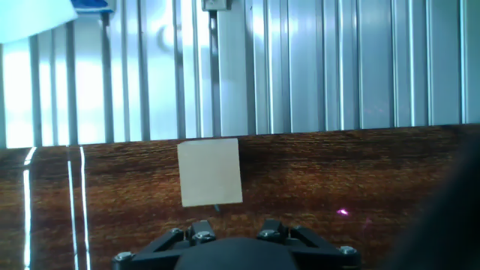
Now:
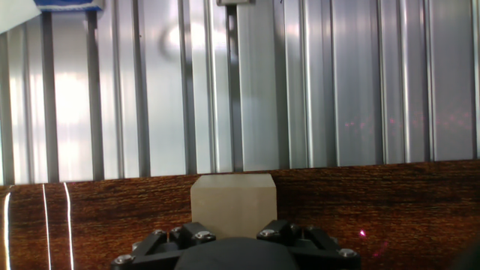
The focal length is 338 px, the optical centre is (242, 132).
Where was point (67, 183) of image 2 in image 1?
[85, 145]
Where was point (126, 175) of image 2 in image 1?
[131, 140]
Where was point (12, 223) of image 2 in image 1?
[41, 176]
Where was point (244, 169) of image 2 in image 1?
[222, 135]
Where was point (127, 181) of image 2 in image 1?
[133, 143]
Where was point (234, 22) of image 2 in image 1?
[215, 23]
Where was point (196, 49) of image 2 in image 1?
[186, 43]
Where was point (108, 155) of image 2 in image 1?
[117, 124]
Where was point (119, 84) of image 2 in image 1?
[126, 69]
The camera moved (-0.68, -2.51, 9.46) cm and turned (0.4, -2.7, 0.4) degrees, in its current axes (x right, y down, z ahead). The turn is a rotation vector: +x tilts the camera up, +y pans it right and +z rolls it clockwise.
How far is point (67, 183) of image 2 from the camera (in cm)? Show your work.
In image 1: (85, 145)
Lens distortion: small
Without the rotation = (85, 145) rotated by (-0.4, 2.7, -0.4) degrees = (104, 148)
Parallax in x = 104 - 67 = 37 px
Pixels from centre = 104 - 242 = -138 px
Depth = (focal length * move right - pixels from centre * move ahead) / parallax = (338 * (-0.68) - (-138) * 9.46) / 37 = (-229.84 - (-1305.48)) / 37 = 1075.64 / 37 = 29.1 cm
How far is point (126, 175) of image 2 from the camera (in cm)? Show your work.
In image 1: (131, 140)
Lens distortion: small
Without the rotation = (131, 140) rotated by (-0.4, 2.7, -0.4) degrees = (148, 143)
Parallax in y = 143 - 175 = -32 px
Pixels from centre = 143 - 132 = 11 px
Depth = (focal length * move down - pixels from centre * move ahead) / parallax = (338 * (-2.51) - 11 * 9.46) / (-32) = (-848.38 - 104.06) / (-32) = -952.44 / (-32) = 29.8 cm
